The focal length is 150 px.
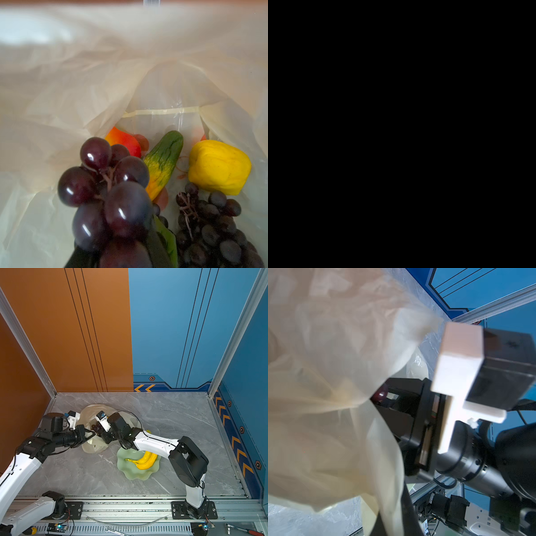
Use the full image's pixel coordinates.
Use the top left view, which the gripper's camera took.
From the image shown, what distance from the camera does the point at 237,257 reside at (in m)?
0.157

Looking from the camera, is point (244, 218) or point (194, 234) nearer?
point (194, 234)

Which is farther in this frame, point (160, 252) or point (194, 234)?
point (194, 234)

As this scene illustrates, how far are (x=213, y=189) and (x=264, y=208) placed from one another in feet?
0.311

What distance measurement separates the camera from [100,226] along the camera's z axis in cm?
6.2

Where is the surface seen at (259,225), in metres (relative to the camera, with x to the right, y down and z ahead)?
(0.173, 0.118, 0.227)

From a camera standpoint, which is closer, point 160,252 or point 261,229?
point 160,252

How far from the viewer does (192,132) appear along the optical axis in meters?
0.259

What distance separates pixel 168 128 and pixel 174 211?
0.123 m

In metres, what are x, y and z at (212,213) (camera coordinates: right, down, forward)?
(0.089, 0.086, 0.184)

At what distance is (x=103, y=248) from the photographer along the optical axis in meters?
0.062

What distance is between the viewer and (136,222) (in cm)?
6.4

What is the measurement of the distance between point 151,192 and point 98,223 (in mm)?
161

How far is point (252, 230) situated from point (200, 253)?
107mm

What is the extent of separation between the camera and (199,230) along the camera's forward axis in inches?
7.36

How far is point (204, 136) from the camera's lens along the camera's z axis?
0.258 m

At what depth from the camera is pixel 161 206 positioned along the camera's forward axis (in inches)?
9.46
